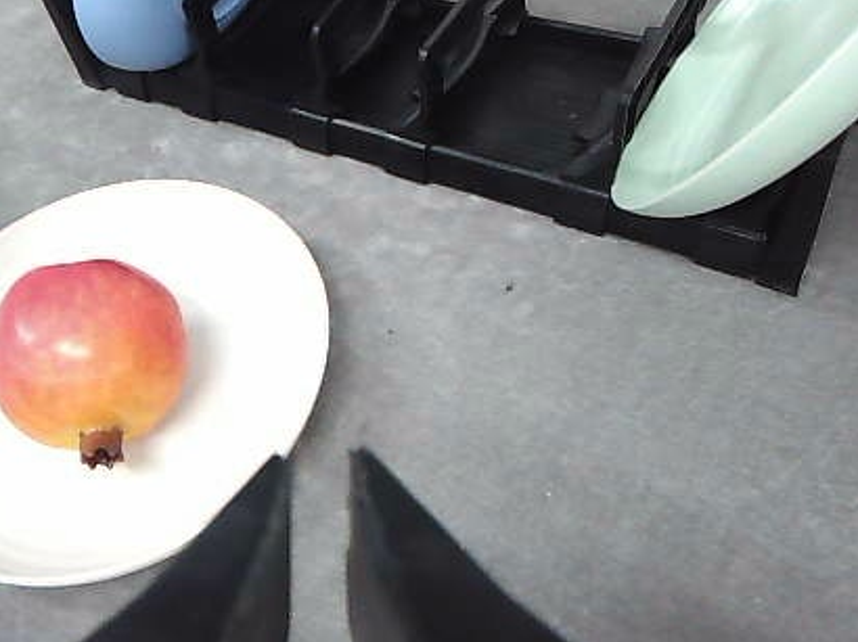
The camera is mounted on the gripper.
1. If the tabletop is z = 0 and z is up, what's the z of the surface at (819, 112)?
It's 12.3cm up.
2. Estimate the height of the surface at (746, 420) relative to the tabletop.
Its height is 0.0cm.
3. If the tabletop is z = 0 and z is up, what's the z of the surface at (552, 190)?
Its height is 1.5cm.
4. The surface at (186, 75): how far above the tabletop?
Its height is 2.4cm.
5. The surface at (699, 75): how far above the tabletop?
Its height is 3.2cm.
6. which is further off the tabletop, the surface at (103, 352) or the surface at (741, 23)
The surface at (103, 352) is higher.
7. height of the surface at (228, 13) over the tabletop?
It's 4.4cm up.
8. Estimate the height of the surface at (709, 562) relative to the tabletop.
It's 0.0cm up.
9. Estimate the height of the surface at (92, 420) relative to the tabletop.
Its height is 5.1cm.
